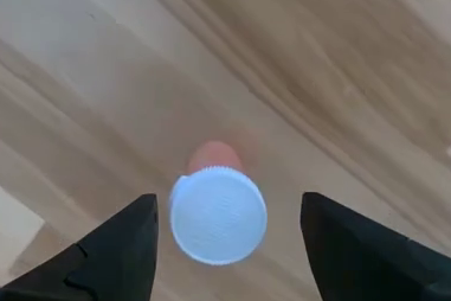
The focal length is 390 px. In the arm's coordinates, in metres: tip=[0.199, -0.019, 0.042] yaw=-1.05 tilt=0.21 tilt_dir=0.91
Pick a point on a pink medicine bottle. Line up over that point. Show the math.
Pink medicine bottle: pixel (216, 211)
Spot straight below the gripper: (236, 208)
Error right in the picture ≈ -0.005 m
Error up in the picture ≈ 0.001 m
Picture right, in the arm's axes = (cos(yaw), sin(yaw)) = (cos(-1.05), sin(-1.05)) = (0.498, -0.867)
Picture up, in the arm's axes = (-sin(yaw), cos(yaw)) = (0.867, 0.498)
Move = error right × picture right + error up × picture up = -0.005 × (0.498, -0.867) + 0.001 × (0.867, 0.498) = (-0.002, 0.005) m
Target = tip + move = (0.199, -0.019) + (-0.002, 0.005) = (0.197, -0.014) m
Length of the move = √((-0.002)² + 0.005²) = 0.005 m
Already lined up (within 0.02 m)? 0.005 < 0.02, so yes
